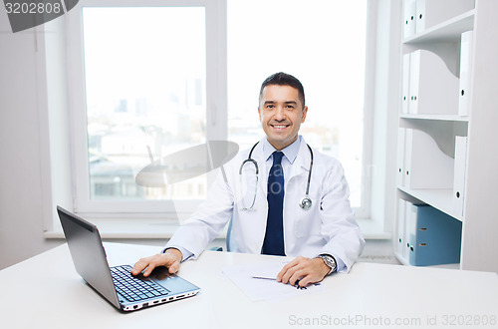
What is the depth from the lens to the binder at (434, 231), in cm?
208.4
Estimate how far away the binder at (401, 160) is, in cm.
225.2
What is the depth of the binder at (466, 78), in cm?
156.0
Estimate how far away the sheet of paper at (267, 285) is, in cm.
121.2
